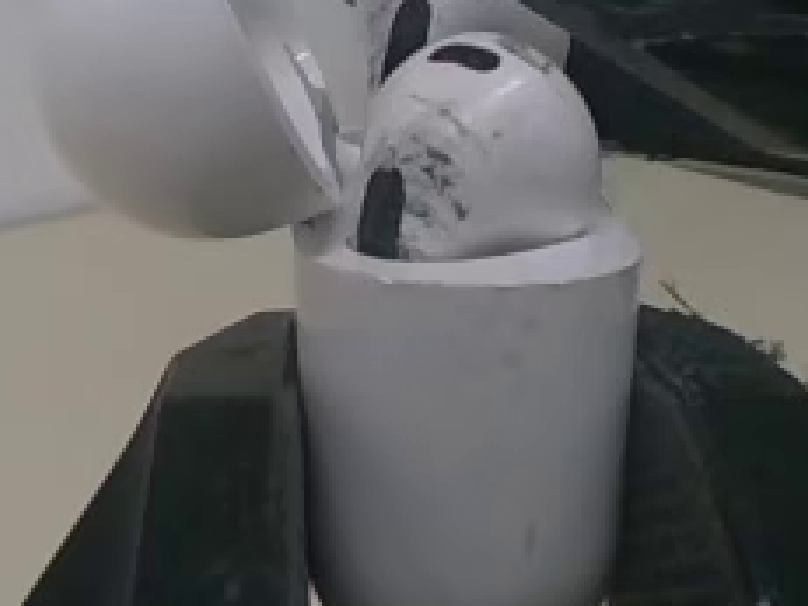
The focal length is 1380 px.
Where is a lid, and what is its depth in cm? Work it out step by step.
Position in the image: (173, 64)
Edge pixels: (49, 133), (295, 24)
Span in the image = sqrt((295 - 49)**2 + (133 - 24)**2) = 269 px
Physical span ~ 1.6 cm
Depth = focal length * physical span / span in the image = 1380 * 1.6 / 269 = 8.2 cm
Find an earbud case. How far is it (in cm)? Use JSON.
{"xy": [463, 488], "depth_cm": 7.7}
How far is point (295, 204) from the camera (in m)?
0.080
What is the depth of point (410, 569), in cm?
7.9
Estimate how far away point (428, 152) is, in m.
0.076
